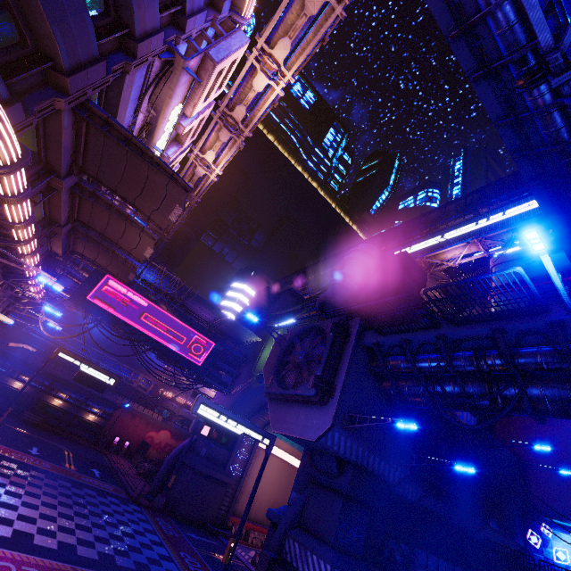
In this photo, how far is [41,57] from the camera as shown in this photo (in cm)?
748

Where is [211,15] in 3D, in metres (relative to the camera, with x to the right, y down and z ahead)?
(-3.30, -11.94, 12.63)

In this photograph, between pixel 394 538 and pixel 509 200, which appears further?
pixel 509 200

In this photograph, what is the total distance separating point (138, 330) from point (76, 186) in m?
16.8

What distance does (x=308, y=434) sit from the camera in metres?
12.5

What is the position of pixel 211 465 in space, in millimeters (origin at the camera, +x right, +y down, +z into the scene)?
(-7033, 17179, 27281)

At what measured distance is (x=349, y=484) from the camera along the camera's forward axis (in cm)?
1262

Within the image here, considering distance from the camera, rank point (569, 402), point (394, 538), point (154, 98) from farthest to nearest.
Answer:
point (394, 538)
point (154, 98)
point (569, 402)

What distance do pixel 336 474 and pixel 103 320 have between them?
78.6ft

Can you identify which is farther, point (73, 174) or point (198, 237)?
point (198, 237)

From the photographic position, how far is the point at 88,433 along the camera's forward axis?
134 feet

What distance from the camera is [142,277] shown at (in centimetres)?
2714

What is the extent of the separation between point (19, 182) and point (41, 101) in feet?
7.49

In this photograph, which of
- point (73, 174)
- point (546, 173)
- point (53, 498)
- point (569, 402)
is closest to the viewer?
point (569, 402)

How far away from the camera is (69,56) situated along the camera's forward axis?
7.66 meters

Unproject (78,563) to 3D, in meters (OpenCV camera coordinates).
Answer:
(-8.48, 11.42, 11.73)

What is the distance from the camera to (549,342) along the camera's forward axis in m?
9.00

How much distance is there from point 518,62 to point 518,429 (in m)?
27.2

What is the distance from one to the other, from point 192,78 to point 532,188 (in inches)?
613

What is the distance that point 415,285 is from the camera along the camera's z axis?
1115 inches

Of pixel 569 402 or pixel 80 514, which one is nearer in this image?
pixel 569 402

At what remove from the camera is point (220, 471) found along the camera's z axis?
90.2ft

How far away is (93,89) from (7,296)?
45.7 ft
